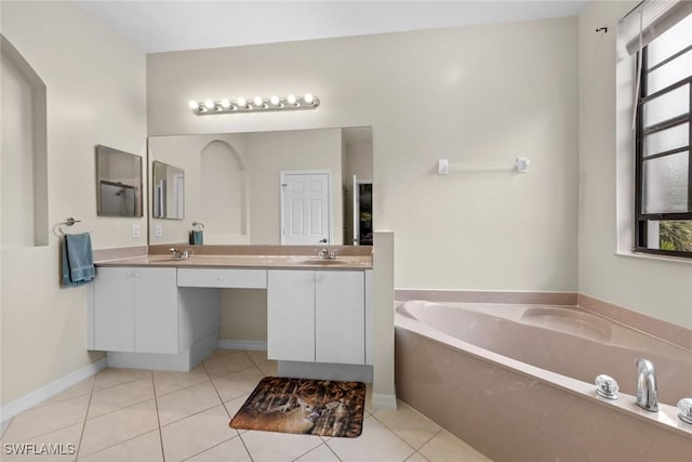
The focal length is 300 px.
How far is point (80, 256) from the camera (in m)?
1.931
